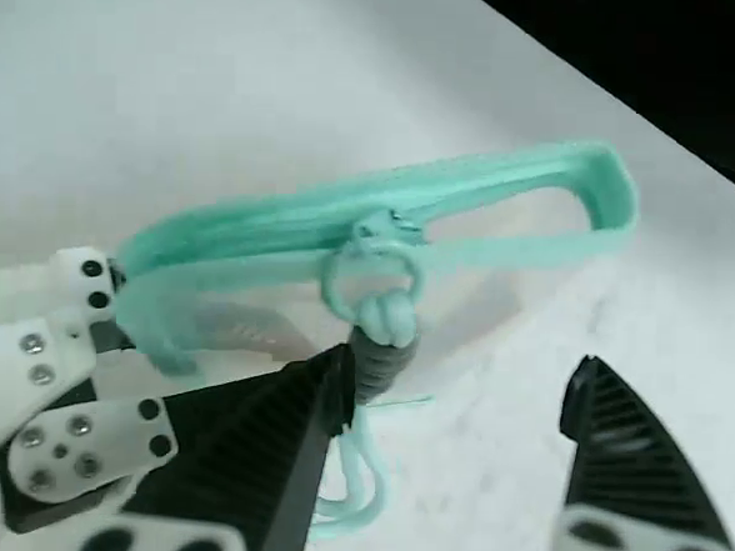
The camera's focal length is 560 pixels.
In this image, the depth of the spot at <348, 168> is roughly 0.40 metres.
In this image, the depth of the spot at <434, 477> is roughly 0.31 metres.
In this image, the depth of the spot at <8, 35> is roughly 0.43 metres.
